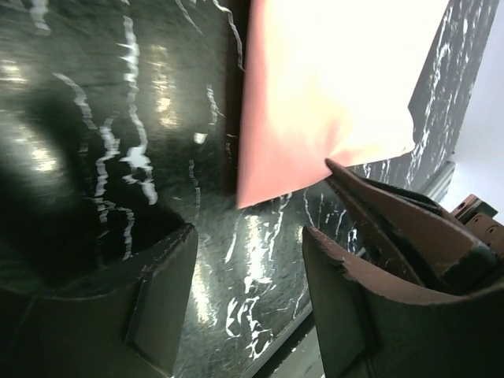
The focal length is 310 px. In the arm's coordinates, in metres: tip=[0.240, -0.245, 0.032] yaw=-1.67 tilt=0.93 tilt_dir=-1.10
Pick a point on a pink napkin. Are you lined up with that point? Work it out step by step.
Pink napkin: pixel (333, 68)
Going straight down, the gripper lands at: (216, 215)
Offset right in the image: about 0.089 m
Offset up in the image: about 0.071 m
Image right, in the arm's axes = (cos(yaw), sin(yaw)) = (cos(-1.67), sin(-1.67)) = (-0.099, -0.995)
Image up, in the arm's axes = (-sin(yaw), cos(yaw)) = (0.995, -0.099)
Move = offset right * image right + offset up * image up = 0.089 * (-0.099, -0.995) + 0.071 * (0.995, -0.099) = (0.062, -0.096) m
Target = tip + move = (0.240, -0.245) + (0.062, -0.096) = (0.302, -0.341) m
Length of the move = sqrt(0.062^2 + (-0.096)^2) = 0.114 m
Lined up (within 0.02 m)? 0.114 >= 0.02, so no
